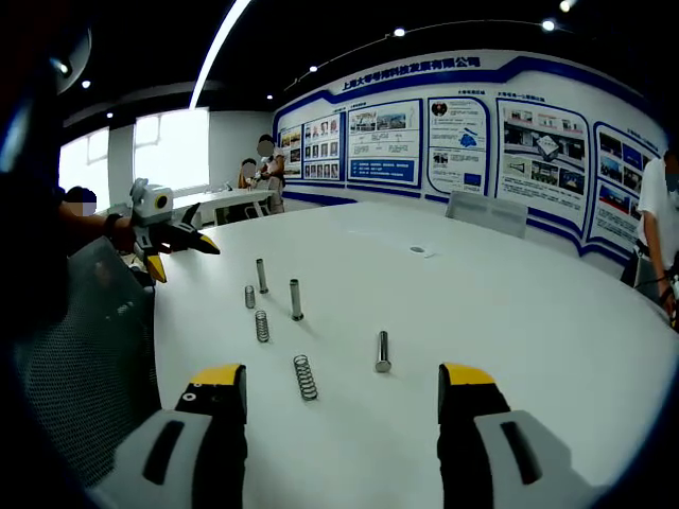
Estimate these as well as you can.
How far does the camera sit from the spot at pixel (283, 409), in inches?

approx. 6.6 in

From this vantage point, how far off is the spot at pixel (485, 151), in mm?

approx. 1587 mm

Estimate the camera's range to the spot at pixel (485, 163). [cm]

approx. 163.5 cm

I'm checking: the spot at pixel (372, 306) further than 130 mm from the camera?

yes

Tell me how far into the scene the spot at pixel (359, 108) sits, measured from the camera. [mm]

approx. 2480 mm

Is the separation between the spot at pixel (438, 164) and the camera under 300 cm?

yes

